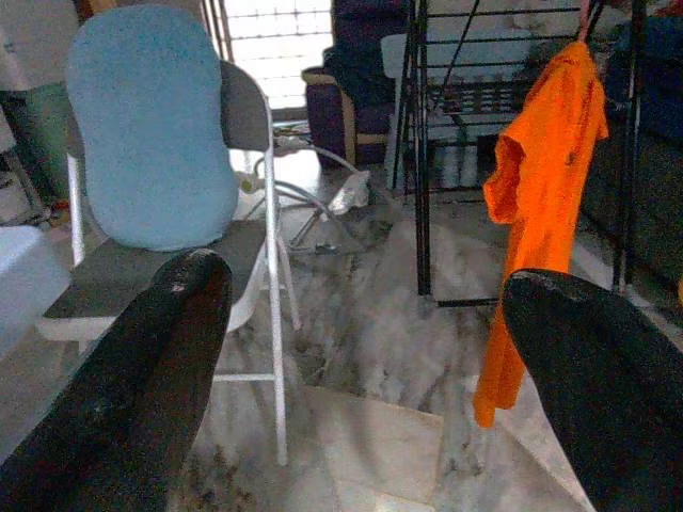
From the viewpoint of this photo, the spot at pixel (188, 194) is 80.1 centimeters away.
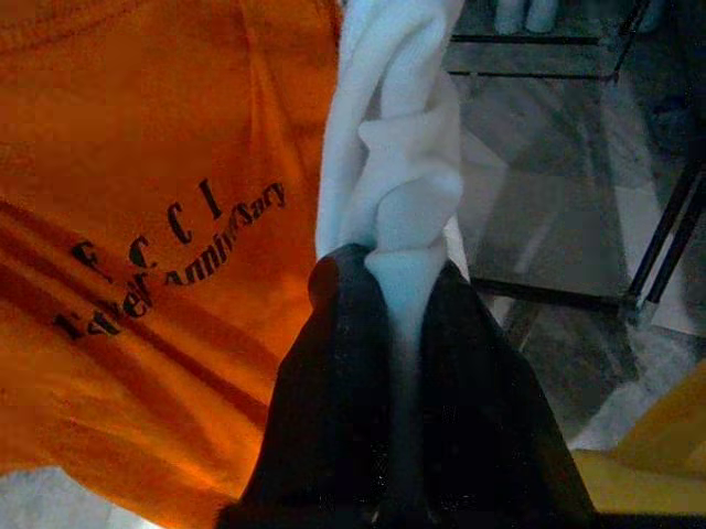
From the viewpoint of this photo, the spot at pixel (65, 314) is 19.1 centimeters away.
